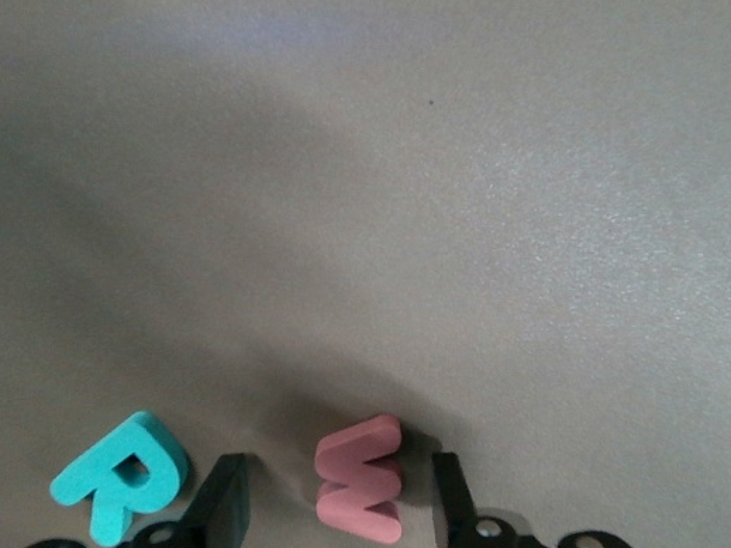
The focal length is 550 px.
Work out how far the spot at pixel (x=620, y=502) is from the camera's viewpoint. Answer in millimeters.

Estimated at 159 mm.

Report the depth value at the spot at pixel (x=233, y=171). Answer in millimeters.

The depth is 145 mm.

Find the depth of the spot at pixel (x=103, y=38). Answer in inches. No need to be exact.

The spot at pixel (x=103, y=38) sits about 6 in away.

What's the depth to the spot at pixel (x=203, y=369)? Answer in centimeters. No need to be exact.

About 15 cm.

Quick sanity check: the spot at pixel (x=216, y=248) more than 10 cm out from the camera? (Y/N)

Y.

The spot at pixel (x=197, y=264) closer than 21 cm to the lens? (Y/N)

Y.

